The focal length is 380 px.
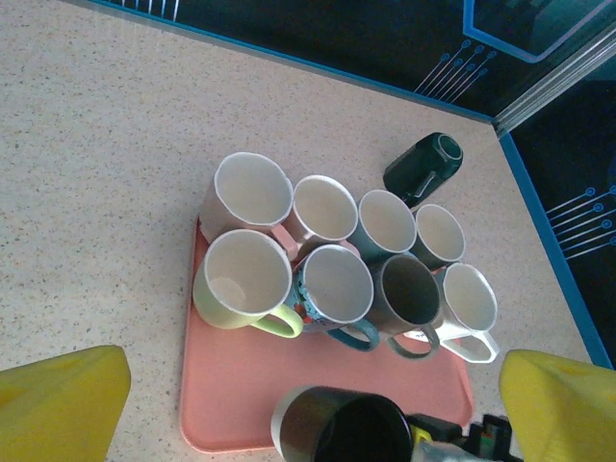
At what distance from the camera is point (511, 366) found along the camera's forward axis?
0.290ft

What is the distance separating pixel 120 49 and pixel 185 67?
0.284 ft

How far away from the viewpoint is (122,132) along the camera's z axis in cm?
45.9

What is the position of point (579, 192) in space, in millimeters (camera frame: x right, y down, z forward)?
(568, -80, 774)

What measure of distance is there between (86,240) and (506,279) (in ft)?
2.135

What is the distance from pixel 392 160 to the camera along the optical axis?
26.19 inches

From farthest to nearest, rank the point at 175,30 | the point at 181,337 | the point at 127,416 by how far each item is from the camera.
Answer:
the point at 175,30 → the point at 181,337 → the point at 127,416

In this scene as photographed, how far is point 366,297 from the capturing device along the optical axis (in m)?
0.386

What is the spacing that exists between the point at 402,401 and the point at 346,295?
0.180 metres

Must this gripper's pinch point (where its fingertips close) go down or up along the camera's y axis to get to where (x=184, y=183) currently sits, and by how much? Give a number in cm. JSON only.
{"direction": "up", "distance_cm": 9.3}

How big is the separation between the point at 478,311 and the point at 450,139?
0.869 ft

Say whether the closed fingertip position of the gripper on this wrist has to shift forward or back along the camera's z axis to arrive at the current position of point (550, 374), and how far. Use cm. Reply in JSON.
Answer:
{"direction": "back", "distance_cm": 1.8}

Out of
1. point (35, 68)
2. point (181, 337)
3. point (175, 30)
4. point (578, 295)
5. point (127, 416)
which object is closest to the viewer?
point (127, 416)

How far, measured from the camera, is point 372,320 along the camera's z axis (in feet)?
1.311

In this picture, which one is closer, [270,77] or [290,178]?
[290,178]

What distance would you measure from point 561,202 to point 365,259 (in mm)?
618

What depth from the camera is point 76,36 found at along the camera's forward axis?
0.490m

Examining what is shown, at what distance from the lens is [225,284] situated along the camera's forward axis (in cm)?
35.2

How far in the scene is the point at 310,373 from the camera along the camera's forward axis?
429 millimetres

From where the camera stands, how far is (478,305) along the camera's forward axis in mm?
452

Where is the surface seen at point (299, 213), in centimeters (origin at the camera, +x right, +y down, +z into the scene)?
(-0.9, -1.9, 41.5)

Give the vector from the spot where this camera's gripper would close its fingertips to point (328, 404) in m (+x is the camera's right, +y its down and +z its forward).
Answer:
(0.014, 0.098, 0.190)

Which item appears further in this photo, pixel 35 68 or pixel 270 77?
pixel 270 77

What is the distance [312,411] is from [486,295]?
0.918ft

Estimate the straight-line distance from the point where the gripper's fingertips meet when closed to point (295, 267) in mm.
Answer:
302

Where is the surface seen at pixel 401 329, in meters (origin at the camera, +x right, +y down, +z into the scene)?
(0.098, 0.104, 0.392)

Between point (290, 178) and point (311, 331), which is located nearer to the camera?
point (311, 331)
